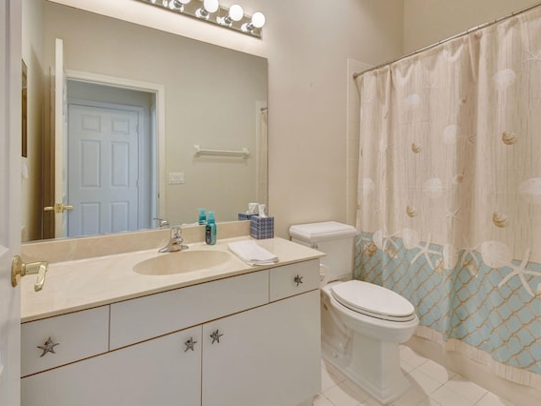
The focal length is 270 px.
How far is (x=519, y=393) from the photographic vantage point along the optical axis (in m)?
1.37

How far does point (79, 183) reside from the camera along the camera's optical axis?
1192 millimetres

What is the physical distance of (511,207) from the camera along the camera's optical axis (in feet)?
4.41

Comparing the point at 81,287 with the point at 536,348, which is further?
the point at 536,348

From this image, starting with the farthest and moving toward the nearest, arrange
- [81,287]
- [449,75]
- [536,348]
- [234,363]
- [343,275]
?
[343,275], [449,75], [536,348], [234,363], [81,287]

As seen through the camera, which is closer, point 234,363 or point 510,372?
point 234,363

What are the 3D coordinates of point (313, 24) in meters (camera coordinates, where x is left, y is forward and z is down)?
(-0.30, 1.86, -1.22)

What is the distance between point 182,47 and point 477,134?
1633 millimetres

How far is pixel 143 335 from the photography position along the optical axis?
2.89 feet

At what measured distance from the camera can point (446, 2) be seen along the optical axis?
2.08 m

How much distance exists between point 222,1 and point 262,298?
1.60 meters

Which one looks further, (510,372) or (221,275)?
(510,372)

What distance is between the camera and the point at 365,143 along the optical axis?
1990mm

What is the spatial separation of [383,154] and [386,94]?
405mm

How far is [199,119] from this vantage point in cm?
150

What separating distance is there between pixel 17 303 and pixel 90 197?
2.32 feet

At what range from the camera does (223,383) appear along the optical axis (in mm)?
1051

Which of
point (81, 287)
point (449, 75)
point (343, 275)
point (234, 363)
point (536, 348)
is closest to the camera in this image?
point (81, 287)

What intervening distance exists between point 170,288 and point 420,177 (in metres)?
1.55

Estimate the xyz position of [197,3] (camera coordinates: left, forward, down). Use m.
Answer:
(0.40, 1.45, -1.08)

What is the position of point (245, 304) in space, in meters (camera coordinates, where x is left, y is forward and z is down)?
(0.10, 1.09, 0.41)

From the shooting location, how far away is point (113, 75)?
1.25 meters

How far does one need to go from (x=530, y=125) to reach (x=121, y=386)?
6.50 feet
